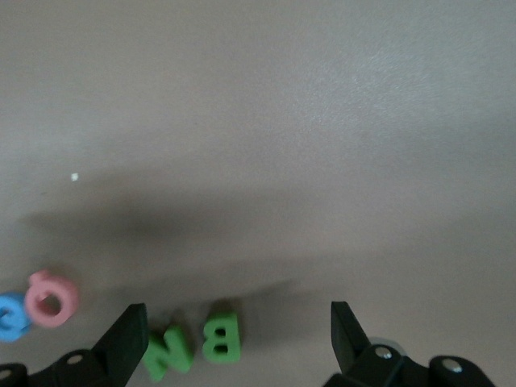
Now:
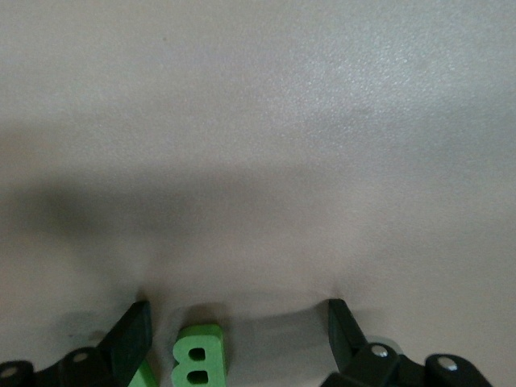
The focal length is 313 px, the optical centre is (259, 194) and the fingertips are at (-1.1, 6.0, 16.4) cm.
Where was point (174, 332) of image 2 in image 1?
[203, 317]
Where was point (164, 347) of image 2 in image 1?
[196, 327]
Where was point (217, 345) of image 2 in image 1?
[234, 326]
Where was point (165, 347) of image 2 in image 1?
[197, 327]
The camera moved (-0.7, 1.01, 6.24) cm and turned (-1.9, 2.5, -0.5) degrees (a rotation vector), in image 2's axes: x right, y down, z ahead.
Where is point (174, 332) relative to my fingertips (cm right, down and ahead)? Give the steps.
Same point in image 1: (203, 317)
Lens distortion: small
Without the rotation = (203, 317) rotated by (1.9, -2.5, 0.5) degrees = (189, 306)
Shift in y = 306 - 332 = -26 px
Pixels from centre = 306 - 194 = 112 px
Depth = (focal length * move down - pixels from centre * move ahead) / shift = (313 * 1.01 - 112 * 6.24) / (-26) = (316.13 - 698.88) / (-26) = -382.75 / (-26) = 14.7 cm
Right of the camera = (x - centre x) * depth / focal length = (174 - 259) * 14.7 / 313 = -4.0 cm
Down from the camera = (y - centre y) * depth / focal length = (332 - 194) * 14.7 / 313 = 6.5 cm
Offset = (right, down, depth) - fingertips = (-4.0, 6.5, 14.7) - (-1.1, 6.0, 16.4) = (-2.9, 0.5, -1.7) cm
Between the fingers? maybe
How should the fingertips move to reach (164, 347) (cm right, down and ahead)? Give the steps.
Same point in image 1: (196, 327)
Lens distortion: small
Without the rotation = (196, 327) rotated by (1.9, -2.5, 0.5) degrees = (181, 316)
Shift in y = 316 - 347 = -31 px
Pixels from centre = 316 - 194 = 122 px
Depth = (focal length * move down - pixels from centre * move ahead) / shift = (313 * 1.01 - 122 * 6.24) / (-31) = (316.13 - 761.28) / (-31) = -445.15 / (-31) = 14.4 cm
Right of the camera = (x - centre x) * depth / focal length = (164 - 259) * 14.4 / 313 = -4.4 cm
Down from the camera = (y - centre y) * depth / focal length = (347 - 194) * 14.4 / 313 = 7.0 cm
Offset = (right, down, depth) - fingertips = (-4.4, 7.0, 14.4) - (-1.1, 6.0, 16.4) = (-3.3, 1.0, -2.0) cm
Between the fingers? maybe
